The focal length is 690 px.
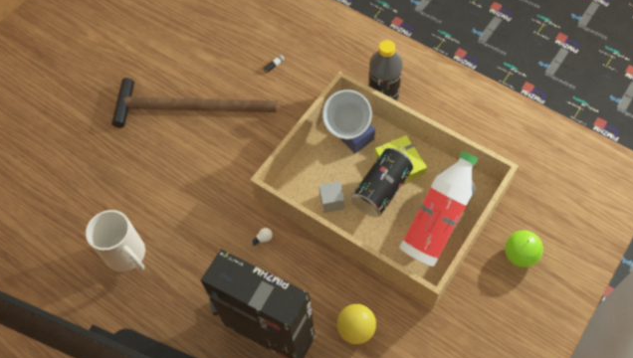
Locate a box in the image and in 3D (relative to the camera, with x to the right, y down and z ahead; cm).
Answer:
(261, 306), at (-7.9, 18.5, 99.9)

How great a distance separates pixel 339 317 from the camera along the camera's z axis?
1.17 m

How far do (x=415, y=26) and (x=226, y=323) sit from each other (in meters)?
1.65

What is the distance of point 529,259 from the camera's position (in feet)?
3.97

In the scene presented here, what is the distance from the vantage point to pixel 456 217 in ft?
3.84

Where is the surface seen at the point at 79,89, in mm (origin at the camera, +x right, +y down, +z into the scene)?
(-510, -194, 1488)

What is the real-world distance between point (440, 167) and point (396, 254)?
8.13 inches

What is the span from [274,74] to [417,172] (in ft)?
1.29

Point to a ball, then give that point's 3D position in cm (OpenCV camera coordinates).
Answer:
(356, 324), at (6.7, 24.3, 115.0)

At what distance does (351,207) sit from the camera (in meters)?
1.32

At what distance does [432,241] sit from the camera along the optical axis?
1.17 metres

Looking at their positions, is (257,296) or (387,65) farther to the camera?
(387,65)

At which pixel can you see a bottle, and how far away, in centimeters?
[385, 71], 133.0 centimeters

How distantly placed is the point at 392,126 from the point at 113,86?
1.985 feet

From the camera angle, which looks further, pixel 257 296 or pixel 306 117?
pixel 306 117

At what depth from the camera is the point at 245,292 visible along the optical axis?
101.1 cm

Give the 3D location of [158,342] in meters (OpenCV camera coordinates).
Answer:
(-0.273, 0.284, 1.206)

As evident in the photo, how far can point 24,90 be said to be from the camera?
1.49 metres

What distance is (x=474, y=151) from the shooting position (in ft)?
4.29
